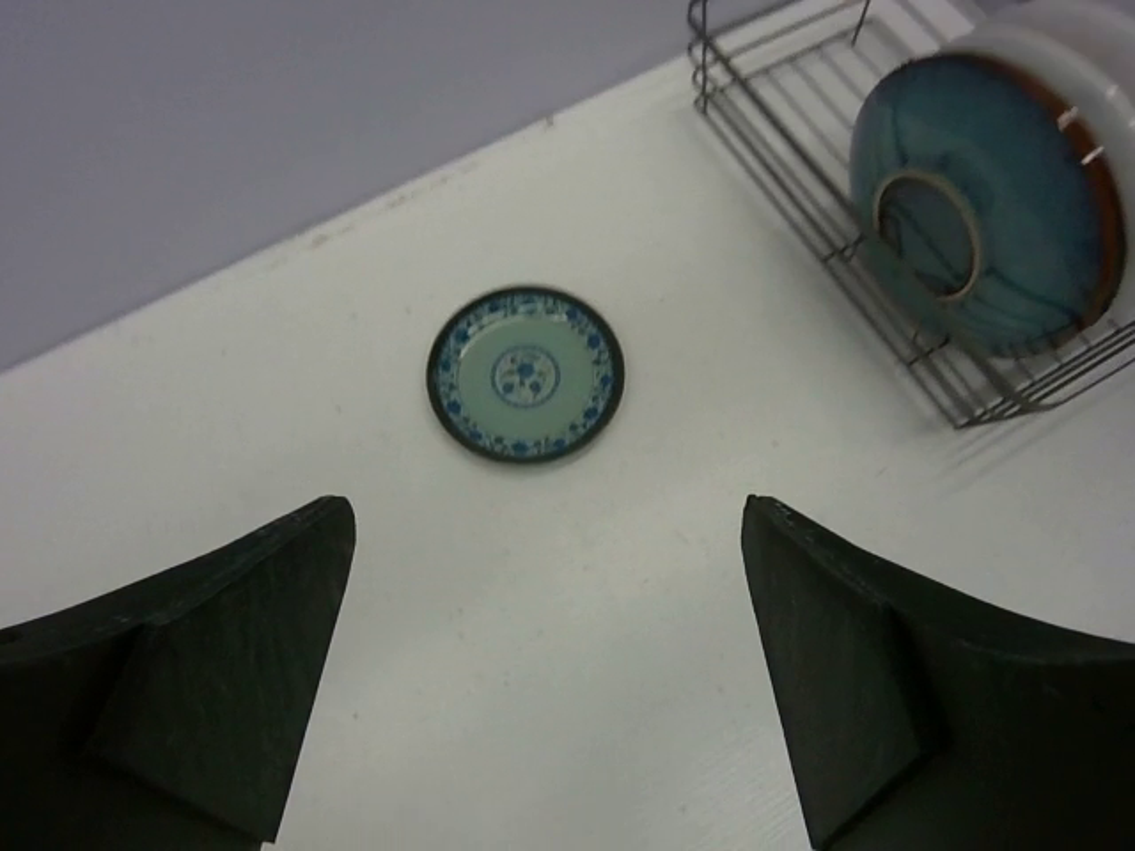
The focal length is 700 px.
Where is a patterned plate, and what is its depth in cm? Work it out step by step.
Pixel: (525, 364)
Opposite edges: (428, 374), (623, 374)
Size in pixels = 623 - 428 = 195 px
True size ≈ 14.9 cm
Distance = focal length · true size / size in pixels = 700 · 14.9 / 195 = 53.5 cm
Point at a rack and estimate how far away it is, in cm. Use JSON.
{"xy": [786, 75], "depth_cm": 64.9}
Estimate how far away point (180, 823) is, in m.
0.085
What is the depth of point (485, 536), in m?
0.499
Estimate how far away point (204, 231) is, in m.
0.535
